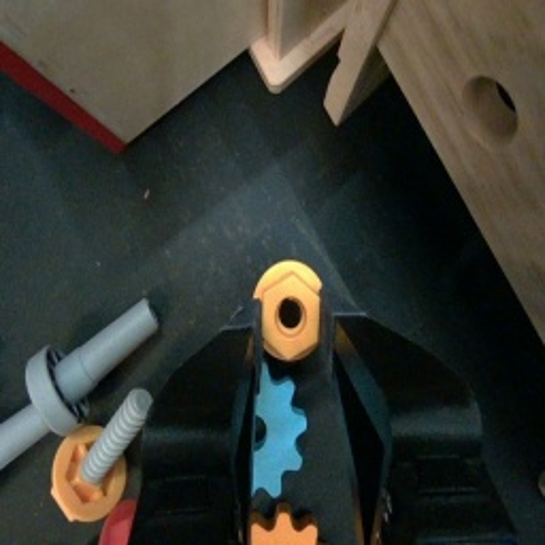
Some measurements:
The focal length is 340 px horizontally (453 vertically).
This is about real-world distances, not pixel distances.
The point at (126, 303) and the point at (69, 333) sit about 3 cm from each other.
The direct distance between the point at (77, 139) and the point at (37, 456) works out to 11 cm.
Measured from the camera, the point at (69, 333) is 15 cm away.
In camera coordinates, the point at (47, 503) has a depth of 14 cm.
Seen from the camera, the point at (37, 456) lies at a depth of 14 cm.
